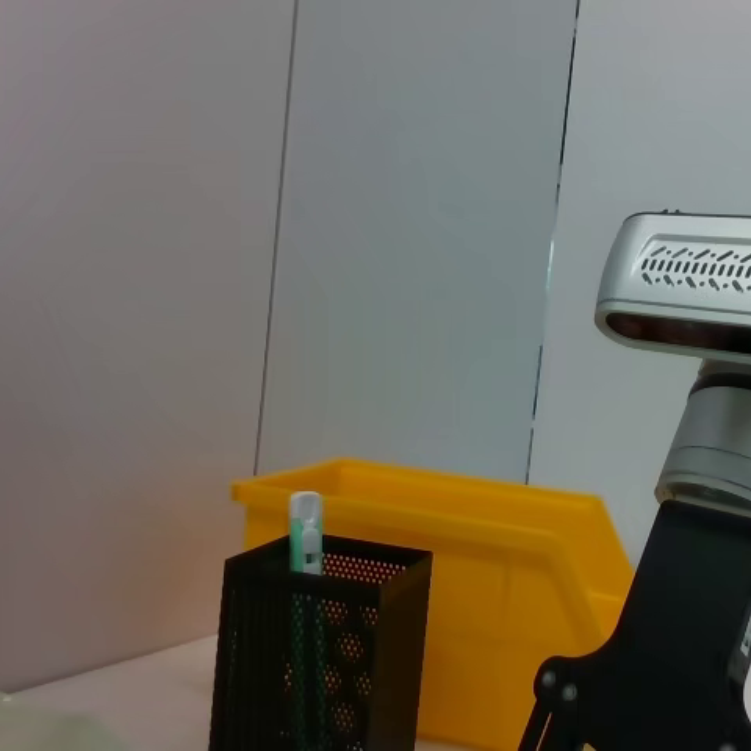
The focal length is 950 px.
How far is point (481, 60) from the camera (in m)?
0.84
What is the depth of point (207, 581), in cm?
62.9
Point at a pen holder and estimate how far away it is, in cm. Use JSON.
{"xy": [319, 653], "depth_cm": 39.8}
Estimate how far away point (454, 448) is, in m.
0.88
